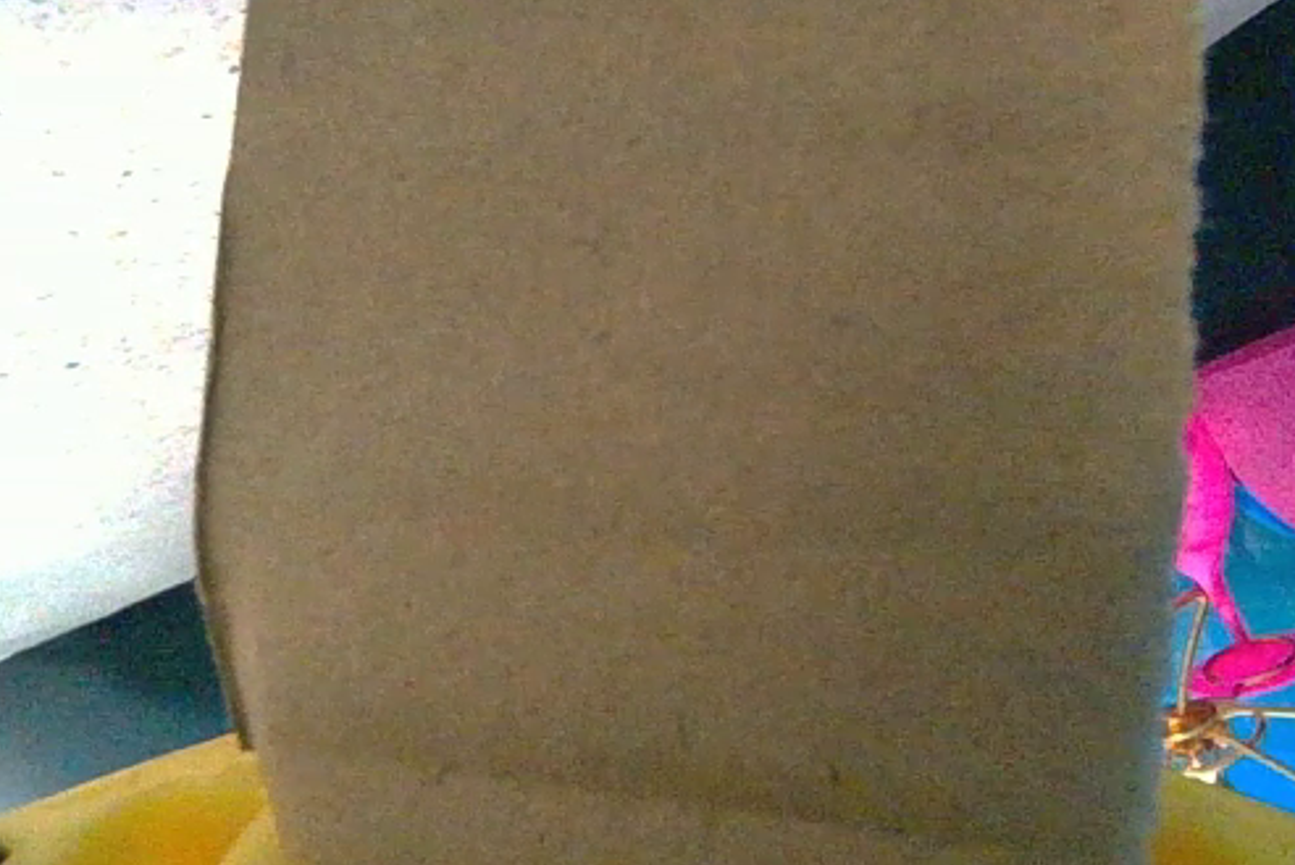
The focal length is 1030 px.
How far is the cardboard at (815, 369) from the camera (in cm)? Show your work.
True size ≈ 5.4 cm
Opposite edges: (216, 369), (1188, 369)
Apparent size = 1188 − 216 = 972 px
Depth = focal length × true size ÷ apparent size = 1030 × 5.4 ÷ 972 = 5.7 cm
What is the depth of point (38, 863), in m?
0.06
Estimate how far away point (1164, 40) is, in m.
0.05
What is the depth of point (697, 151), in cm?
5.6
